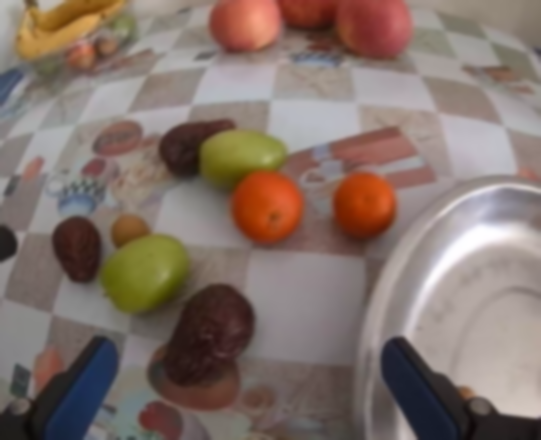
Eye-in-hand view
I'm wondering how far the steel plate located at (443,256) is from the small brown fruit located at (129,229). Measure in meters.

About 0.185 m.

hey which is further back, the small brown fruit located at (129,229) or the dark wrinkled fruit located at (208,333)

The small brown fruit.

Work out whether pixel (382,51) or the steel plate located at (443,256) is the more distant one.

Pixel (382,51).

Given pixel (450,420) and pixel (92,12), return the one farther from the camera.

Pixel (92,12).

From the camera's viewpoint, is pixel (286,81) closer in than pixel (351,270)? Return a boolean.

False

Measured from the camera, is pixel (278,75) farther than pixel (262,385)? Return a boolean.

True

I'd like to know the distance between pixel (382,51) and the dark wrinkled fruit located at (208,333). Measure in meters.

About 0.280 m.

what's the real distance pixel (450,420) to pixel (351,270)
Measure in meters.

About 0.115 m.

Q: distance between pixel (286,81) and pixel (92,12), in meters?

About 0.292 m.

